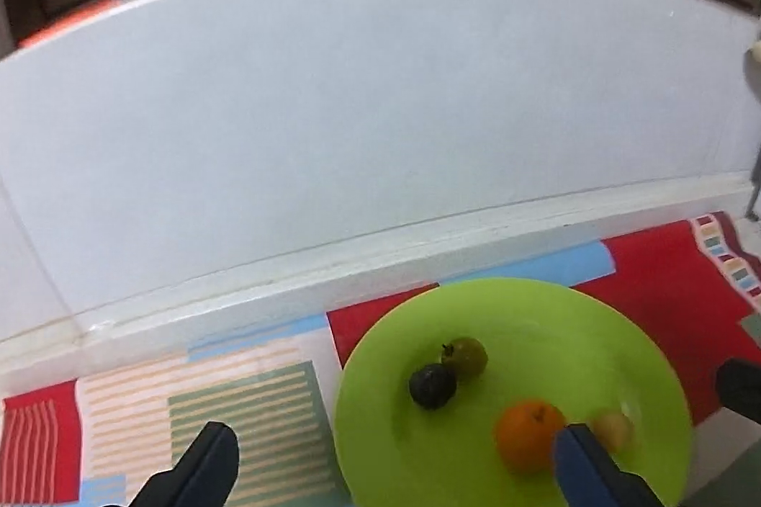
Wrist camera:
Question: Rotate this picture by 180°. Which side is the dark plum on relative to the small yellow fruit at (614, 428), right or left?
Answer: Right.

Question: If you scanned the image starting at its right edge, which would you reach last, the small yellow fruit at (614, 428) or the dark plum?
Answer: The dark plum.

